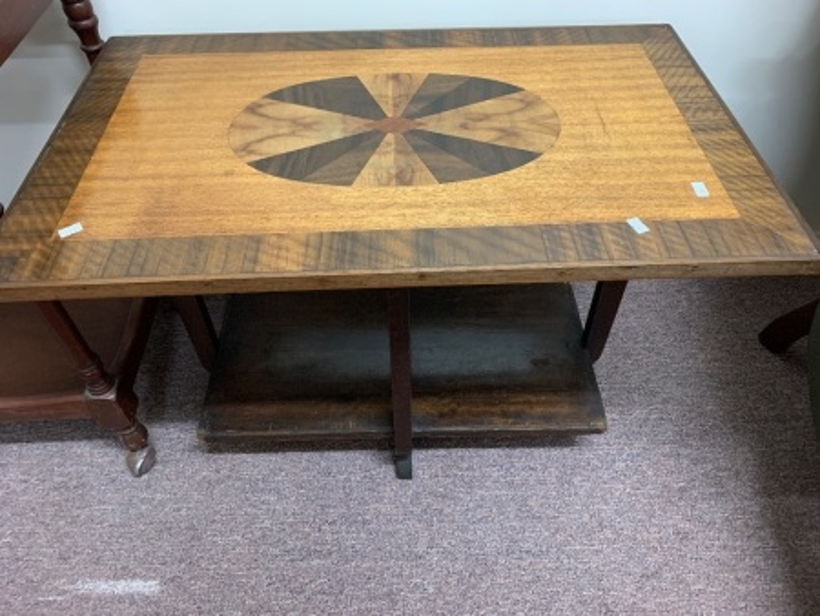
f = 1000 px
[INFO] the rectangular base platform distance from viewpoint: 4.8 feet
[INFO] the dark stained wood leg at pixel (401, 379) or the point at (718, 363) nearer camera: The dark stained wood leg at pixel (401, 379)
[INFO] the rectangular base platform at pixel (451, 365) ↔ the dark stained wood leg at pixel (401, 379) distance: 0.6 feet
[INFO] the point at (59, 70) minus the point at (593, 170) depth: 1.3 feet
